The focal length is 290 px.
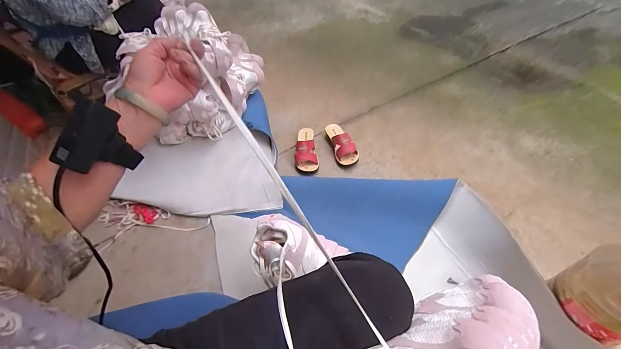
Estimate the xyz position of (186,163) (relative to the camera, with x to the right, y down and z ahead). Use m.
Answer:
(-0.503, -0.046, 1.171)

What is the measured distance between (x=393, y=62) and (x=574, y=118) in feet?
2.61

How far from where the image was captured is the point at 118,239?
952 millimetres

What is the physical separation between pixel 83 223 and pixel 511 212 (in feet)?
3.44

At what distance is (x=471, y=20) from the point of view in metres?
1.73

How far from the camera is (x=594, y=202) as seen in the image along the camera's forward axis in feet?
2.98

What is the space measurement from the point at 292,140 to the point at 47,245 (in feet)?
3.10

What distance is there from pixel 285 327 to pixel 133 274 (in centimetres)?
76.9

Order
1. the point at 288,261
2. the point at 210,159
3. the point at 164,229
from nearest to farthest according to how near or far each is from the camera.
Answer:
the point at 288,261
the point at 164,229
the point at 210,159

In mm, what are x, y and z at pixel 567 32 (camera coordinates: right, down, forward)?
(1421, -786, 1598)

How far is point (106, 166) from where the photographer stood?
31.0cm

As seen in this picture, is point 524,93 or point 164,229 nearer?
point 164,229

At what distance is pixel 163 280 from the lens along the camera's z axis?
2.809 ft

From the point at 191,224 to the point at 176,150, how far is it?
39.3 cm

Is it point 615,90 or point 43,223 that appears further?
point 615,90

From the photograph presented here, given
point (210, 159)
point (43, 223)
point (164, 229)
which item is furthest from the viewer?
point (210, 159)

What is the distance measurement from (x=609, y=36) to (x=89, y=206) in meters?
2.32

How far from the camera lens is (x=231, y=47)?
1.18m

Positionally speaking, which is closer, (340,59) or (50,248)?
(50,248)

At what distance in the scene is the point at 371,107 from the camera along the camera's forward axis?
128.3 cm

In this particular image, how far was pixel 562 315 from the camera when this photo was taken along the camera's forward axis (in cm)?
65.0

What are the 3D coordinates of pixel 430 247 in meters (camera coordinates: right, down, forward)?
(0.360, 0.220, 0.866)

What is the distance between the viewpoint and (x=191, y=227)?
3.176 ft
